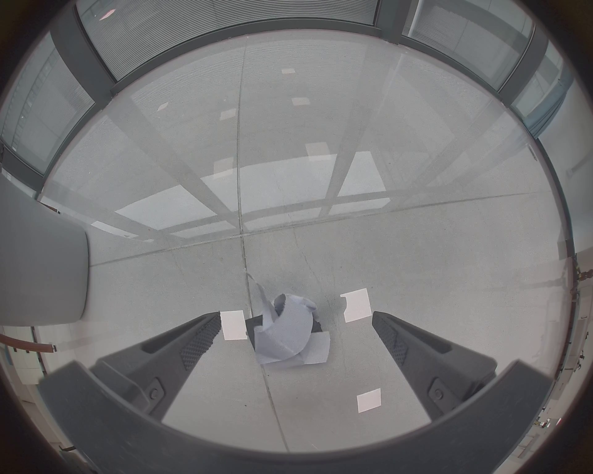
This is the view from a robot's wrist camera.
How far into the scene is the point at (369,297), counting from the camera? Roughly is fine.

12cm

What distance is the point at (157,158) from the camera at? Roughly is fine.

17cm

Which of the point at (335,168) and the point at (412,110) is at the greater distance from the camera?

The point at (412,110)

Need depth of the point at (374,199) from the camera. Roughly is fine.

14cm

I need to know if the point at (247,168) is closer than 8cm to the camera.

No

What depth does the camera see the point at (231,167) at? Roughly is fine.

16cm

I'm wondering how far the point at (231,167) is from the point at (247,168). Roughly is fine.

2cm

